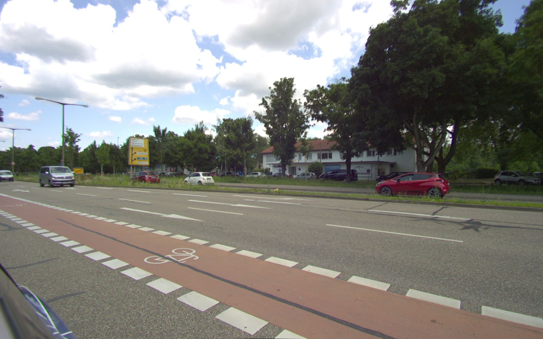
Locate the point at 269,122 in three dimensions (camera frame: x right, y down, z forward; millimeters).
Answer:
(304, -6493, 40673)

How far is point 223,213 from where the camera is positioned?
9511 mm

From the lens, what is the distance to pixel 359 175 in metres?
46.8

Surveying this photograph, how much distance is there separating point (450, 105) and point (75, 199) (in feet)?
79.1

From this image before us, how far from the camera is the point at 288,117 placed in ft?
140

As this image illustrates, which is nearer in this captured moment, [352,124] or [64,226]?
[64,226]

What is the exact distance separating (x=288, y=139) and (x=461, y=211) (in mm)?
29607

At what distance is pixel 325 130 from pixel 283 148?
667 cm

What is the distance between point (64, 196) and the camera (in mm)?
17420

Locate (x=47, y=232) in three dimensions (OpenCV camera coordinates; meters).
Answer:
(-5.33, 1.51, 6.83)

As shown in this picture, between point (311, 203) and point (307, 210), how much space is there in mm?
2081

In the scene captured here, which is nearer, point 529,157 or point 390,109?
point 390,109

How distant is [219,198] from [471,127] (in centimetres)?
3265

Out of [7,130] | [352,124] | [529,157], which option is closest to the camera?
[352,124]

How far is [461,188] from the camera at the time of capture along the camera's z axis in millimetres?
14523

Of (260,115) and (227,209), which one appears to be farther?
(260,115)

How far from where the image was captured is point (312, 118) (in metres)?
36.2

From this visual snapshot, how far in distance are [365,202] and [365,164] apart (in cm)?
3626

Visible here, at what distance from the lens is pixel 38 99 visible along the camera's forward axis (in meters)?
34.1

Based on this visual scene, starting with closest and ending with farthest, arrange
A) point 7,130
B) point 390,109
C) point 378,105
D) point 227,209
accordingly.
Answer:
point 227,209 → point 390,109 → point 378,105 → point 7,130

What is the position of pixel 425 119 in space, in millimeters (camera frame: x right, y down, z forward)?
(12582, -3821, 22456)

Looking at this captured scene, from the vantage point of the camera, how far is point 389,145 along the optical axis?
77.8 feet

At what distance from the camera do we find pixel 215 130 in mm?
67231
